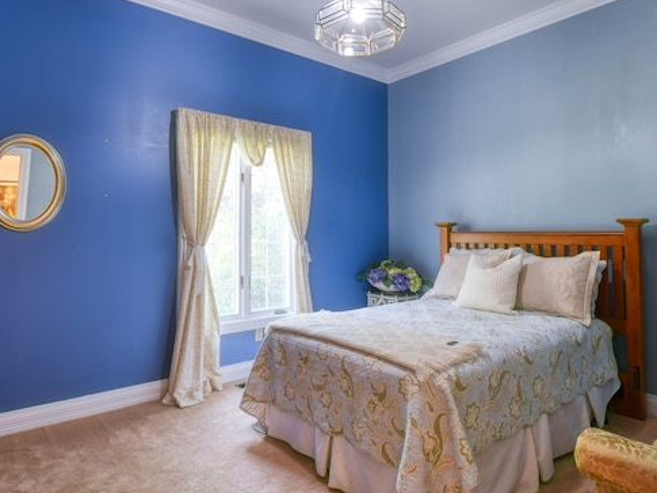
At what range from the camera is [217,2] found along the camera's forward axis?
340 cm

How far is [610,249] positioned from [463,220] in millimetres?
1308

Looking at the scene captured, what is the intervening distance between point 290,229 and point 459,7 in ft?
7.52

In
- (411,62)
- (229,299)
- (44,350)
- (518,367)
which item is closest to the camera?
(518,367)

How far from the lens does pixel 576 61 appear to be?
3.24 meters

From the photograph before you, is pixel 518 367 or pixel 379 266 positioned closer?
pixel 518 367

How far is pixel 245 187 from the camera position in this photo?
12.5ft

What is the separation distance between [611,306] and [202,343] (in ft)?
9.78

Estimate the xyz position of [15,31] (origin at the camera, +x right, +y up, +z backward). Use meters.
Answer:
(-1.93, 1.33, -2.81)

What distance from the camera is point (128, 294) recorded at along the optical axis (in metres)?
3.22

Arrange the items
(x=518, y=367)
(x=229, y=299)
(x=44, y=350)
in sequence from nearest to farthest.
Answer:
(x=518, y=367), (x=44, y=350), (x=229, y=299)

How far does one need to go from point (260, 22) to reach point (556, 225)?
2.95 m

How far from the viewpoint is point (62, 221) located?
2984 mm

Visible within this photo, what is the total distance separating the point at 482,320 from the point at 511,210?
1.46m

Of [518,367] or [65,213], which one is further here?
[65,213]

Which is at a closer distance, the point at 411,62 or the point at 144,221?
the point at 144,221

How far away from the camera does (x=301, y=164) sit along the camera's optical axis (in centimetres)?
401

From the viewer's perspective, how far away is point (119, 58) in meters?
3.17

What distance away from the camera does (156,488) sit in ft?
7.18

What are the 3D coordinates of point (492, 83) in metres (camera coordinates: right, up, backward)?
(1.45, 1.45, -3.79)

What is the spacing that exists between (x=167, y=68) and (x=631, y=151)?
3.43 m

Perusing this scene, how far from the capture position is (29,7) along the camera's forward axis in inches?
112

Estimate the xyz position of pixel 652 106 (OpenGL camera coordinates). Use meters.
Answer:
(2.20, 0.95, -2.85)
